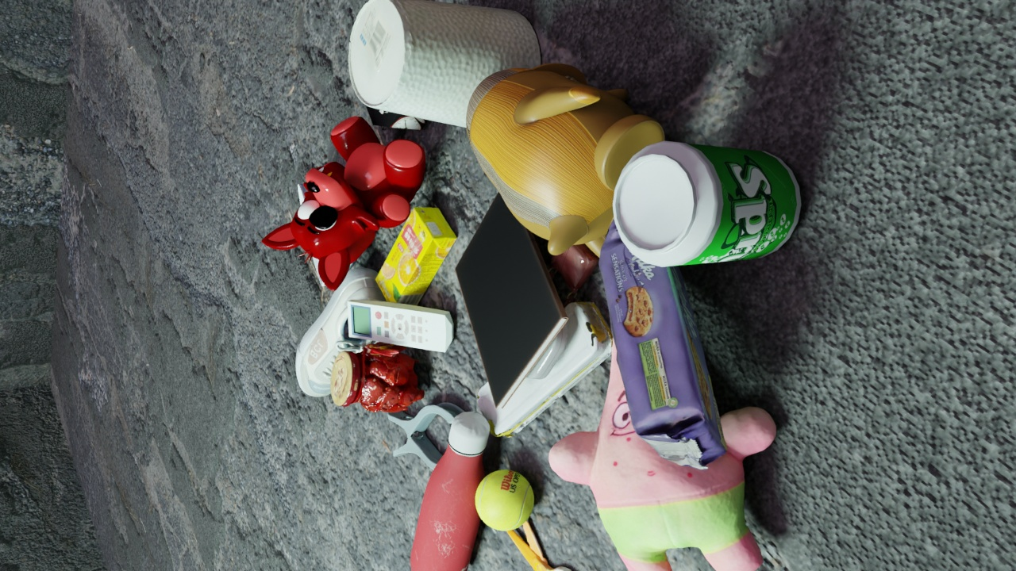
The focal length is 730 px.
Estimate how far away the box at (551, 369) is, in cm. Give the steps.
Edge pixels: (485, 416), (603, 318)
Physical size ≈ 16.3 cm
Size in the image = √((603 - 485)² + (416 - 318)²) = 153 px
Distance from the camera = focal length · physical size / size in the image = 730 · 16.3 / 153 = 77.8 cm
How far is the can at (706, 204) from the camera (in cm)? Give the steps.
Edge pixels: (612, 204), (800, 204)
Physical size ≈ 14.1 cm
Size in the image = 800 - 612 = 188 px
Distance from the camera = focal length · physical size / size in the image = 730 · 14.1 / 188 = 54.8 cm
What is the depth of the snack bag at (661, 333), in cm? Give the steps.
Edge pixels: (612, 225), (669, 461)
Physical size ≈ 19.4 cm
Size in the image = √((669 - 612)² + (461 - 225)²) = 243 px
Distance from the camera = focal length · physical size / size in the image = 730 · 19.4 / 243 = 58.3 cm
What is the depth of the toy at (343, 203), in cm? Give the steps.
Edge pixels: (411, 140), (321, 283)
Physical size ≈ 20.6 cm
Size in the image = √((411 - 321)² + (283 - 140)²) = 169 px
Distance from the camera = focal length · physical size / size in the image = 730 · 20.6 / 169 = 89.0 cm
